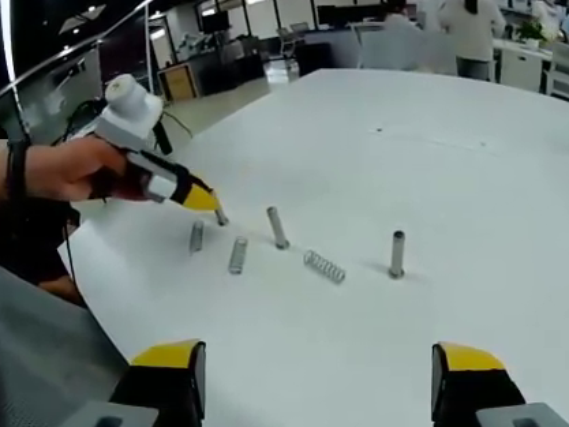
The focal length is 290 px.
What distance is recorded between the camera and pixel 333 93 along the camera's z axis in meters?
0.84

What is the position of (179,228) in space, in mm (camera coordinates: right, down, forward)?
(-169, 23, 441)

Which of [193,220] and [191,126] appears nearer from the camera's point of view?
[193,220]

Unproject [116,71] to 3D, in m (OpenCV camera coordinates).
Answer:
(-0.465, -0.384, 0.621)

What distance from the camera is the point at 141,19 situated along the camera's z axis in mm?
483

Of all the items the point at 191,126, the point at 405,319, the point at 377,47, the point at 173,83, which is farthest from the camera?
the point at 173,83

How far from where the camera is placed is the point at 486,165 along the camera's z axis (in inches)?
15.63

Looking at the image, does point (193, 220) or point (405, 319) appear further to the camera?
point (193, 220)

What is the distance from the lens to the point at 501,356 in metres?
0.18

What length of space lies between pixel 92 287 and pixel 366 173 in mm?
479

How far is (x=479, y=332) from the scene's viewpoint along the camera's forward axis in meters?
0.21

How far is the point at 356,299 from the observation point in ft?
0.90

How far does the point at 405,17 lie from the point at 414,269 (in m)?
2.54

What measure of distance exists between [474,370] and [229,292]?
280mm

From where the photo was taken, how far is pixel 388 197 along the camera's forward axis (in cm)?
38.8

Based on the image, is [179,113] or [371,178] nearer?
[371,178]

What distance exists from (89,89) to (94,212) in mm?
5875

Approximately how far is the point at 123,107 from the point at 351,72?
100.4 centimetres

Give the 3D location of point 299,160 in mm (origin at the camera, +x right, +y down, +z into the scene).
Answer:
(27, -98, 523)

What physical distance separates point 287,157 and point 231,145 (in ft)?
0.59

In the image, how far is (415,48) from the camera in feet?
3.53

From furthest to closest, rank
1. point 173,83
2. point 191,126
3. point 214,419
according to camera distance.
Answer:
point 173,83, point 191,126, point 214,419

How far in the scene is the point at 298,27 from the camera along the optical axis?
4690mm
